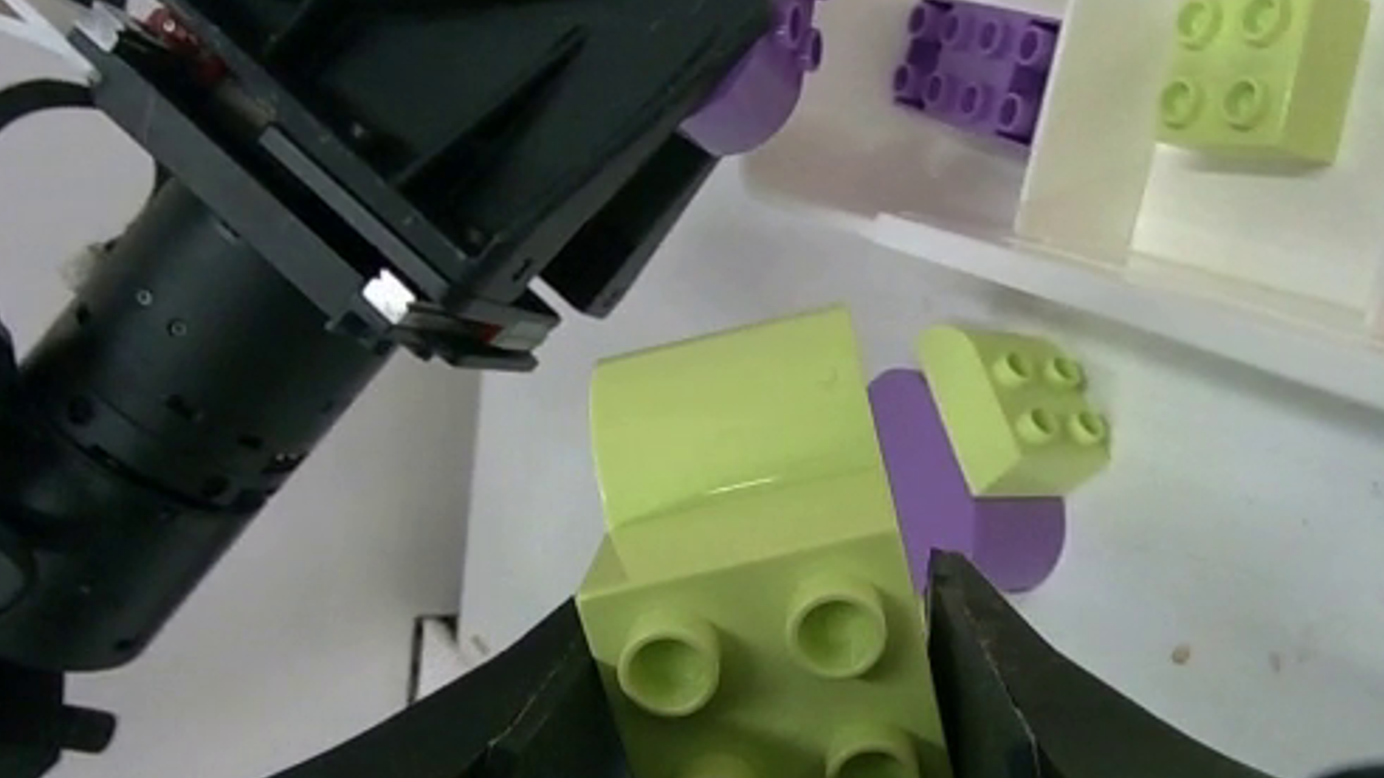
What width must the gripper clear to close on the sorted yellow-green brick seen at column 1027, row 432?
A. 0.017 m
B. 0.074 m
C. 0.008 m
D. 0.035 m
D
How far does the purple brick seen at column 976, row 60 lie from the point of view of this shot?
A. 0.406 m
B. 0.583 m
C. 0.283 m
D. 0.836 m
C
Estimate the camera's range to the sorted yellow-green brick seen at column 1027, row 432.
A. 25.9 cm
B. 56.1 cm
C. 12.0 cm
A
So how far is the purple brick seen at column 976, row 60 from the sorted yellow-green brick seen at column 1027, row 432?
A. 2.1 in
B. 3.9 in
B
